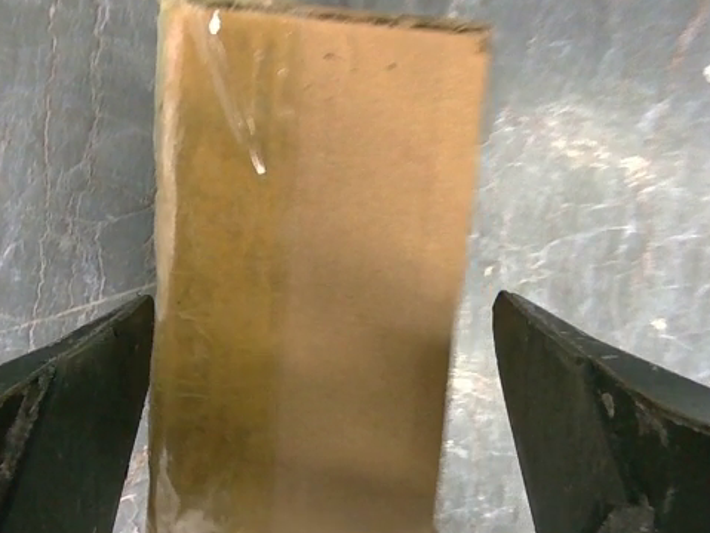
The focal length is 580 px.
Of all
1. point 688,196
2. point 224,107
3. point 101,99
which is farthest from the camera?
point 688,196

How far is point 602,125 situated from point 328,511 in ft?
0.559

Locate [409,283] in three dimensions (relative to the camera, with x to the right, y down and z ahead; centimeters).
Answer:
(1.1, 0.3, 11.4)

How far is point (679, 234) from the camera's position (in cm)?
22.8

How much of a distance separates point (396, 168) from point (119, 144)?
5.19 inches

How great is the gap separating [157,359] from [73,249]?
116 millimetres

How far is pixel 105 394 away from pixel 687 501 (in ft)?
0.325

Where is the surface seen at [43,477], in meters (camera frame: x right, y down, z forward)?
(-0.049, 0.033, 0.090)

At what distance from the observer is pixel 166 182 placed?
106mm

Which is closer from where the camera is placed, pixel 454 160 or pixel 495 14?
pixel 454 160

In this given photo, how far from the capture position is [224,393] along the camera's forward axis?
0.375ft

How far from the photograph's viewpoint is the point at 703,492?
0.069 meters

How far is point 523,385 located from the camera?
0.423 feet

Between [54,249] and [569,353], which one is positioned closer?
[569,353]

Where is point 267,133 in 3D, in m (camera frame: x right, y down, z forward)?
(-0.016, -0.024, 0.106)

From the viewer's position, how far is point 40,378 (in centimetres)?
9.2

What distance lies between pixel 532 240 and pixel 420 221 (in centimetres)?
12.3

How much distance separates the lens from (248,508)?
0.120m

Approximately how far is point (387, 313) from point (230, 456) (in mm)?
43

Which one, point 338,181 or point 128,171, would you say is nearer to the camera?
point 338,181

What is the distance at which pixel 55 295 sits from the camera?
0.209 m

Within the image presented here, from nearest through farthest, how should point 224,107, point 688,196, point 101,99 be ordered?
point 224,107
point 101,99
point 688,196

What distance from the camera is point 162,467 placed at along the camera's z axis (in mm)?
116
